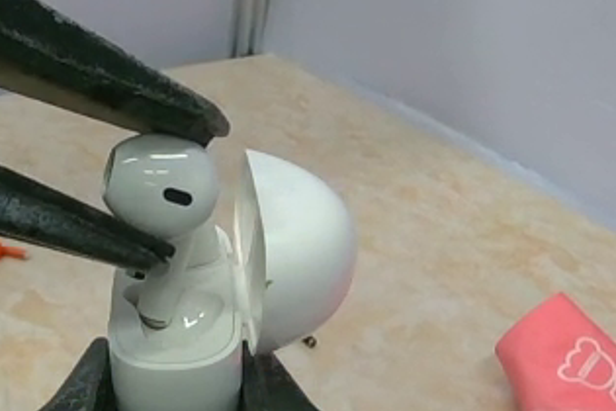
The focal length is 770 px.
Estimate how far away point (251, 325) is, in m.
0.11
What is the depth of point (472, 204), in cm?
65.3
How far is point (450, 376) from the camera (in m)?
0.46
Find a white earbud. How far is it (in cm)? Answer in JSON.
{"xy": [163, 188], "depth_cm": 10.5}
